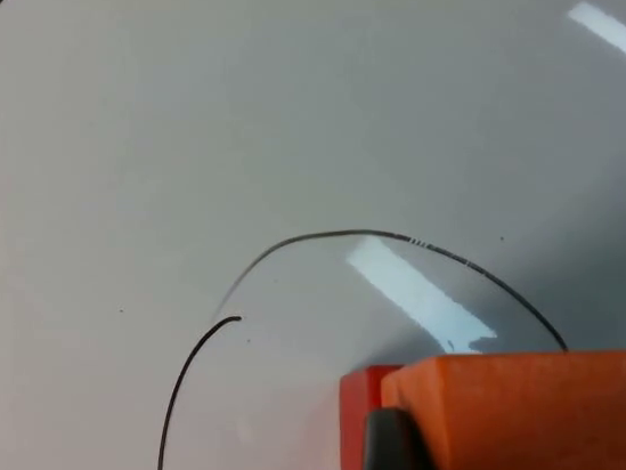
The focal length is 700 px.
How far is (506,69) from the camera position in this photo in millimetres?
233

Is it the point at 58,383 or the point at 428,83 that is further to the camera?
the point at 428,83

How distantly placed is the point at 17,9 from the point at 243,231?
0.336 feet

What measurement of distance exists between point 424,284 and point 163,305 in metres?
0.078

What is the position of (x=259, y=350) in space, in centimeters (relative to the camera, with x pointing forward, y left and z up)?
(20.1, 1.5, -3.3)

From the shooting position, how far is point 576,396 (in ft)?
0.338

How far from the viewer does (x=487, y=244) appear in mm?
215

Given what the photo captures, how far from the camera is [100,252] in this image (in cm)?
20.6

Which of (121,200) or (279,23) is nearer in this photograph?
(121,200)

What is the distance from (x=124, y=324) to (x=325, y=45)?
109 millimetres

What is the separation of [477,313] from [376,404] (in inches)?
2.70

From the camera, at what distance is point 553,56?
0.771 feet

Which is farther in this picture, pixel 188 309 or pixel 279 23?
pixel 279 23

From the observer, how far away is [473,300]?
0.687 feet

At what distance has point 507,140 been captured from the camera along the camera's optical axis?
0.225 m

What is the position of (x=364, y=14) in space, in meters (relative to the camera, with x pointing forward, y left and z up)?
(0.234, -0.017, 0.072)

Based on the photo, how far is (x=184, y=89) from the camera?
0.729ft

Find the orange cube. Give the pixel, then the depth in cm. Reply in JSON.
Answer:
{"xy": [538, 431], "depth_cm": 10.2}
